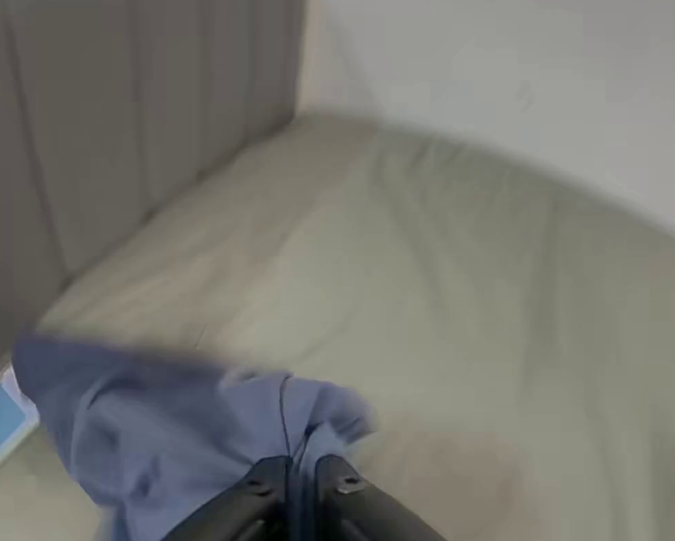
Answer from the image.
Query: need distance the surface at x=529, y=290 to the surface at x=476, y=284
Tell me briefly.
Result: Around 85 millimetres, point to point.
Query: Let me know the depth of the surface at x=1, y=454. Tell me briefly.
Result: That's 223 millimetres.
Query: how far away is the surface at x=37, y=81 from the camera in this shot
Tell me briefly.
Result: The surface at x=37, y=81 sits about 273 millimetres away.
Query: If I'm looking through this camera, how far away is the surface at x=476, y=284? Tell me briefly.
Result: Maybe 492 millimetres.
